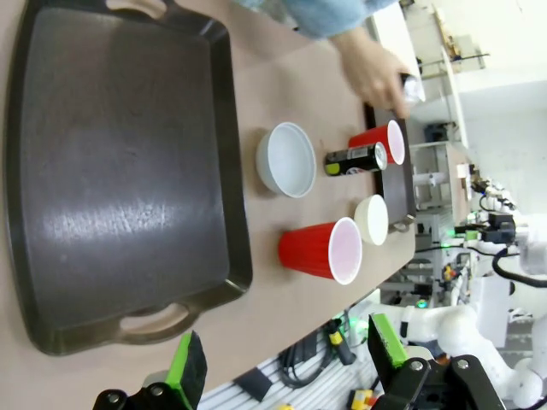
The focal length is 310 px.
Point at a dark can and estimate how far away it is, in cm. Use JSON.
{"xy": [357, 160], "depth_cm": 53.6}
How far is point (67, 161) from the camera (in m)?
0.264
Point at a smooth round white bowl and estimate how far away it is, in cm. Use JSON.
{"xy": [371, 219], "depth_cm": 65.9}
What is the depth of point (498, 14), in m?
2.817
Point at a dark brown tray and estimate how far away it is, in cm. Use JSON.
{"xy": [128, 222], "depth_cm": 31.4}
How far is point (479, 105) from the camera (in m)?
3.244
